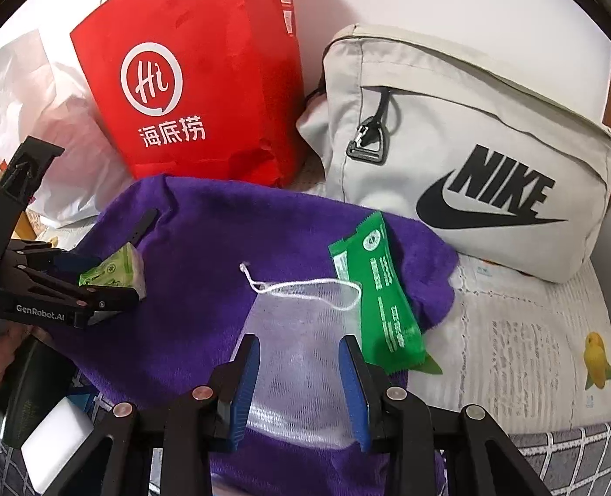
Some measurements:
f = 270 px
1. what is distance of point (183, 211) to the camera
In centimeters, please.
28.0cm.
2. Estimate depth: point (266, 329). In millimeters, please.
175mm.
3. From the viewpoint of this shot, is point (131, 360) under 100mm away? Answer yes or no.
No.
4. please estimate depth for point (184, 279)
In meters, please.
0.218m.
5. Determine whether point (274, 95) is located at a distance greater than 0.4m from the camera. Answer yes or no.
No.
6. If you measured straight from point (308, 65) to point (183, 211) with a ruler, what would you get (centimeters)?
22.6cm.
